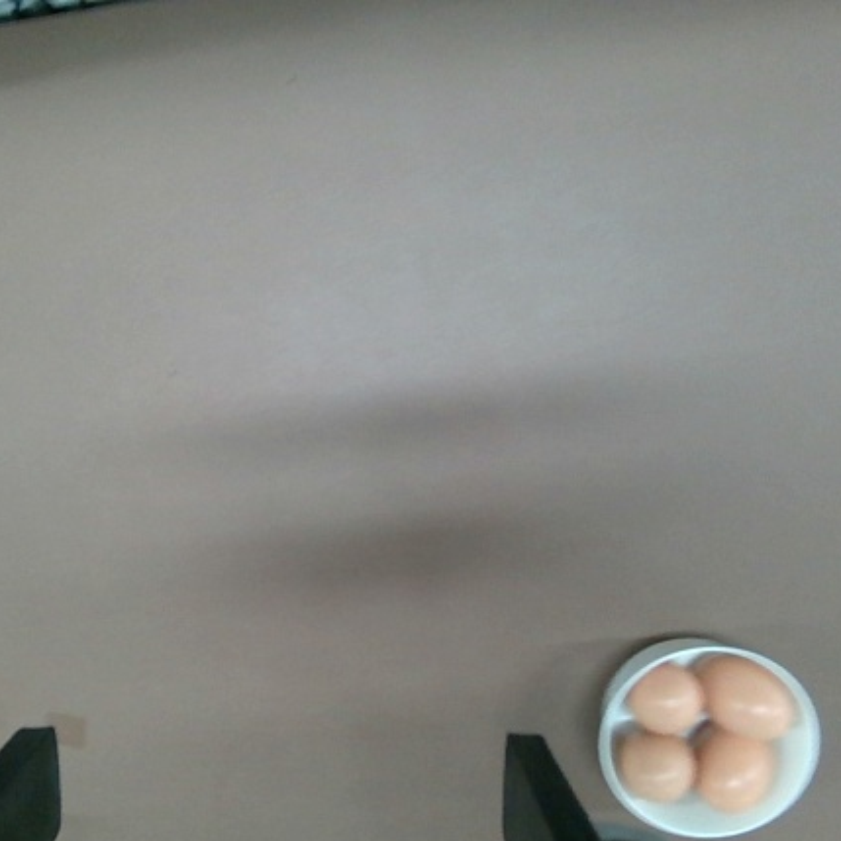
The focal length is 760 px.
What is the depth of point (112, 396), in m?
0.490
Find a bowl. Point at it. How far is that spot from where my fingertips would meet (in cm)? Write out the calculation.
Where the fingertips would meet: at (288, 749), depth ≈ 16.4 cm
Bowl: at (689, 818), depth ≈ 45.1 cm
Ahead = object depth - fingertip depth = 45.1 - 16.4 = 28.7 cm
Right of the fingertips ≈ 22.1 cm
Down from the fingertips ≈ 14.7 cm
Total distance = √(ahead² + right² + down²) = √(28.7² + 22.1² + 14.7²) = 39.1 cm
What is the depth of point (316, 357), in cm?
47.4
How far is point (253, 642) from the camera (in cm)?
50.5
